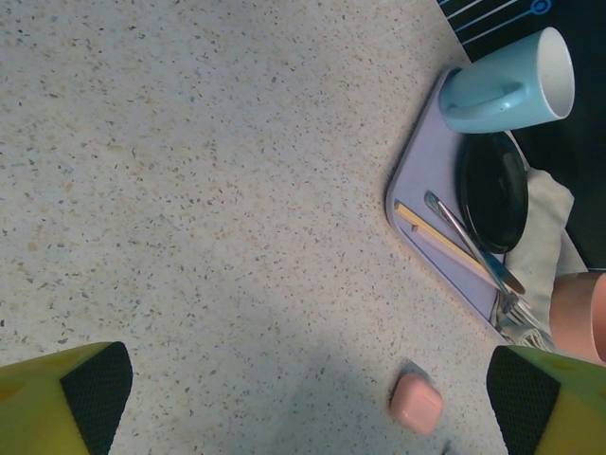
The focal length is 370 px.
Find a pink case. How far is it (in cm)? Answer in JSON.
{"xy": [417, 403], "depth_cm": 33.5}
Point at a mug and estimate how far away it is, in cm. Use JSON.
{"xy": [507, 81], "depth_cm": 33.1}
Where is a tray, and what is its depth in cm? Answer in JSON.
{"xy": [417, 190], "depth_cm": 37.1}
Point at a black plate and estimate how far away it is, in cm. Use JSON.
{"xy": [492, 190], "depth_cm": 44.0}
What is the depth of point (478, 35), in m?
0.425
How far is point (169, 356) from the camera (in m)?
0.229
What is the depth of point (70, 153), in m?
0.202
